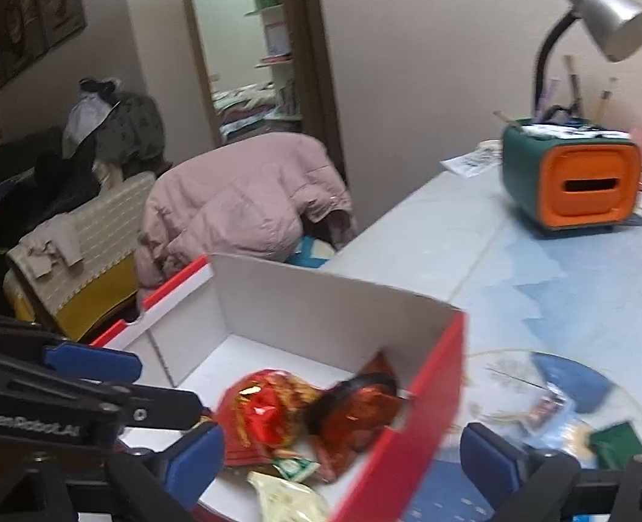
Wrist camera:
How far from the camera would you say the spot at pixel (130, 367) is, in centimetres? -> Roughly 22.0 centimetres from the viewpoint.
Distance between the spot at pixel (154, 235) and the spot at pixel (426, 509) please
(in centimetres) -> roughly 98.0 centimetres
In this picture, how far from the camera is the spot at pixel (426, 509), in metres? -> Roughly 0.295 metres.
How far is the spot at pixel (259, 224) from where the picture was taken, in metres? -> About 1.010 metres from the camera.
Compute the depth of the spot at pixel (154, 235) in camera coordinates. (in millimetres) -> Its depth is about 1099 millimetres.
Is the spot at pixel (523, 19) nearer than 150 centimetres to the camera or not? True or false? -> True
